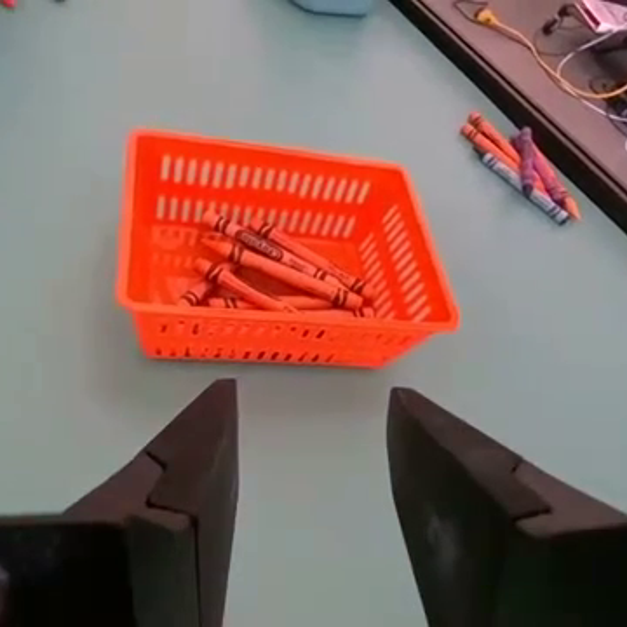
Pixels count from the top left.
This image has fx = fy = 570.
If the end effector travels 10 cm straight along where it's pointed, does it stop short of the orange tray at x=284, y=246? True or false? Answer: true
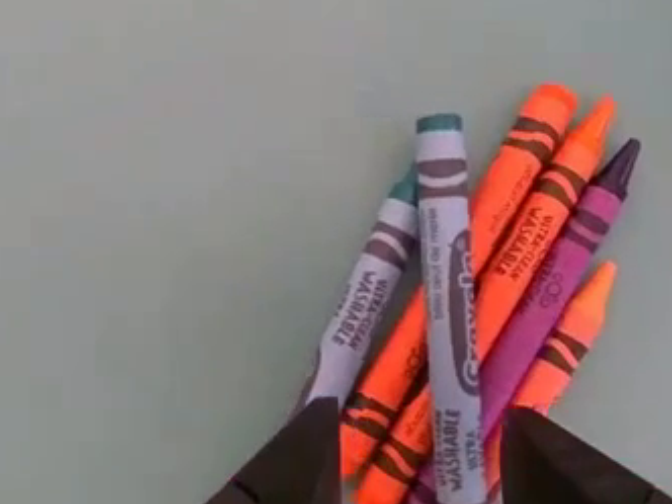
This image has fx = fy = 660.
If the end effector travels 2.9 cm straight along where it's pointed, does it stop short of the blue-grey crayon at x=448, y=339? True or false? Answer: false
